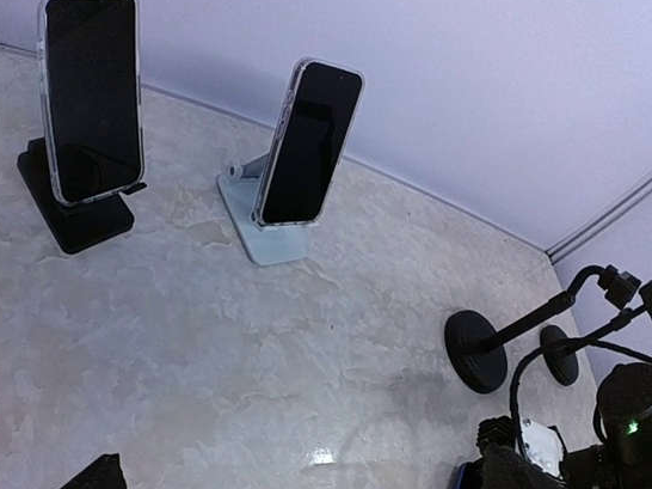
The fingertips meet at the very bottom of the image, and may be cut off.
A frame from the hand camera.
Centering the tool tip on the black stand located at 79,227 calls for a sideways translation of 17.9 centimetres to the left.
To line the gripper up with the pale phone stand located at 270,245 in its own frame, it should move 2.8 centimetres to the left and 7.1 centimetres down.
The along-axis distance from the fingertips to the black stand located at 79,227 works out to 23.3 centimetres.
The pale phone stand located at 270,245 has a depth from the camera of 40.9 centimetres.
